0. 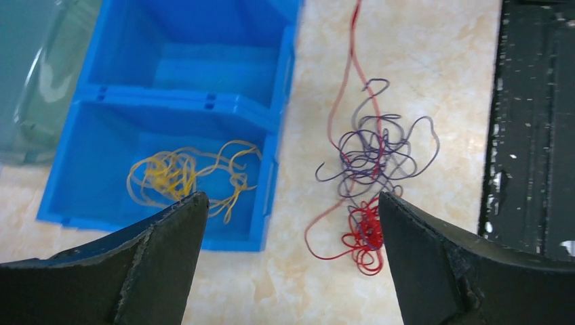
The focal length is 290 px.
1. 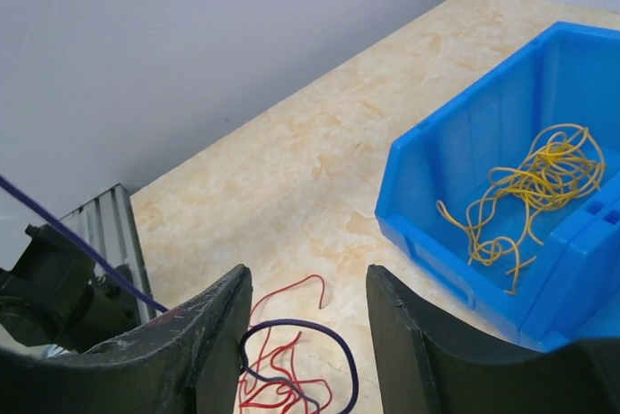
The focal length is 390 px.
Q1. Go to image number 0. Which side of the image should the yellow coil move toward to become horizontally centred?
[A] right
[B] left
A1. [A]

